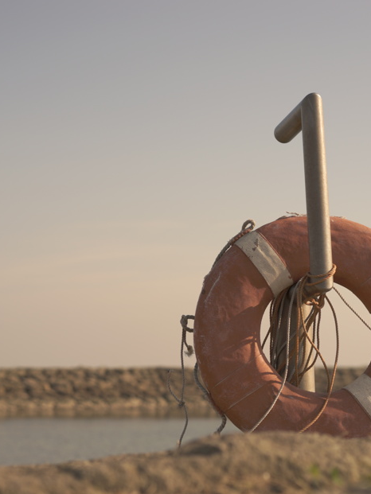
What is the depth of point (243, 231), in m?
3.967
